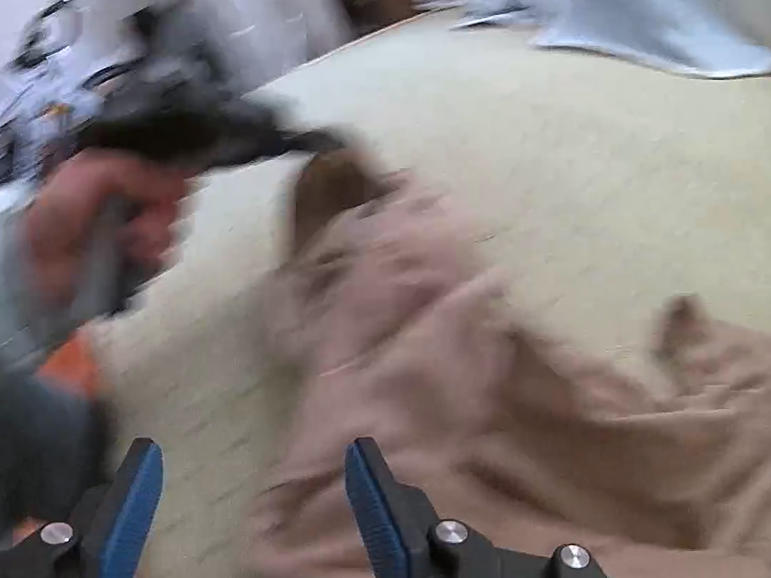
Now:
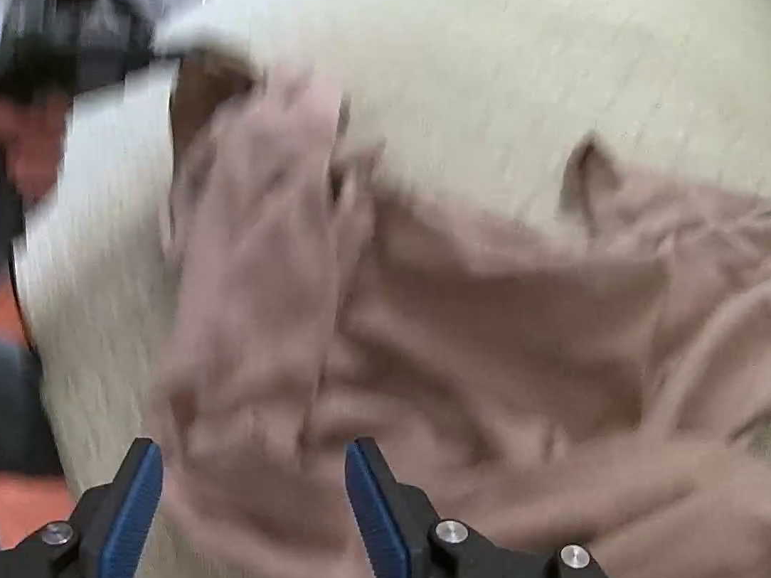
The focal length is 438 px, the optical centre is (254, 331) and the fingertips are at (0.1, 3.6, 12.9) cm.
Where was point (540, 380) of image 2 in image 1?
[625, 516]
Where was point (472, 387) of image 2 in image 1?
[571, 521]
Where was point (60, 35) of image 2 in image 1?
[204, 104]
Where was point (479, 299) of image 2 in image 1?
[588, 443]
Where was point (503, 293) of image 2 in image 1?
[610, 440]
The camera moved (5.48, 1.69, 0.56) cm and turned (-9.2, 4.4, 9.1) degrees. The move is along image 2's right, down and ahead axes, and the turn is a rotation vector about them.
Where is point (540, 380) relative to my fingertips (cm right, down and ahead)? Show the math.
Match in image 1: (625, 516)
Lens distortion: too large to triangulate
Depth ≈ 14.4 cm
Right of the camera ≈ 11.2 cm
Down from the camera ≈ 1.9 cm
Offset = (right, down, depth) - fingertips = (11.2, 1.9, 14.4) - (0.1, 3.6, 12.9) = (11.1, -1.7, 1.5) cm
Between the fingers? no
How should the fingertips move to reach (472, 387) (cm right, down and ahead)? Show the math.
Match in image 1: (571, 521)
Lens distortion: too large to triangulate
Depth ≈ 15.8 cm
Right of the camera ≈ 8.7 cm
Down from the camera ≈ 2.2 cm
Offset = (right, down, depth) - fingertips = (8.7, 2.2, 15.8) - (0.1, 3.6, 12.9) = (8.6, -1.4, 2.9) cm
Between the fingers? no
